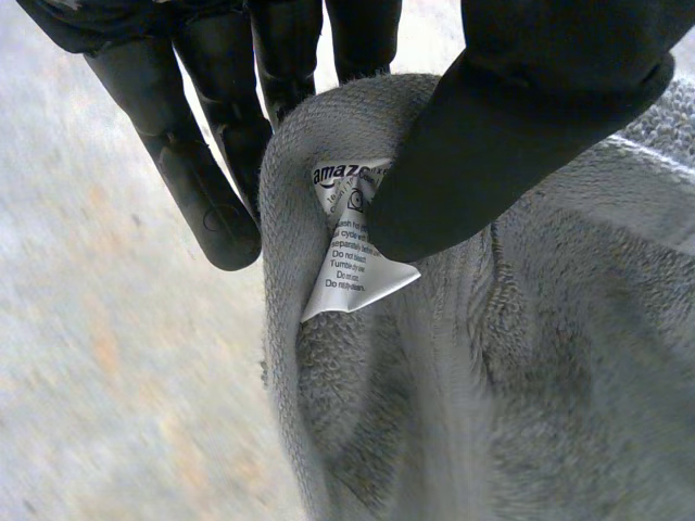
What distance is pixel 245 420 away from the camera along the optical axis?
1.551 feet

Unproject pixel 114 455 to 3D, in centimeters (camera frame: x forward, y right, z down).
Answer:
(43.7, -24.2, 19.8)

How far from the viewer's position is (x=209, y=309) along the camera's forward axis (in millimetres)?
514

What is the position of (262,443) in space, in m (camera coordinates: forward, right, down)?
(0.467, -0.095, 0.197)

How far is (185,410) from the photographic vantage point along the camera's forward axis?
463 mm

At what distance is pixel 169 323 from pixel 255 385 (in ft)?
0.410

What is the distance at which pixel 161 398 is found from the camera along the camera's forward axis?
1.527ft

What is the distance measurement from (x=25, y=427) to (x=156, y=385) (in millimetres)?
129

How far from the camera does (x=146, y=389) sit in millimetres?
467

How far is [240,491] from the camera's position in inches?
17.51

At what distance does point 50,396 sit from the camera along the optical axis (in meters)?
0.449

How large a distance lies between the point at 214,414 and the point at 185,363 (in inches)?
2.65

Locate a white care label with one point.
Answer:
[353, 261]

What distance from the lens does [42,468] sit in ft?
1.389

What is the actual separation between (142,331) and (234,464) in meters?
0.182
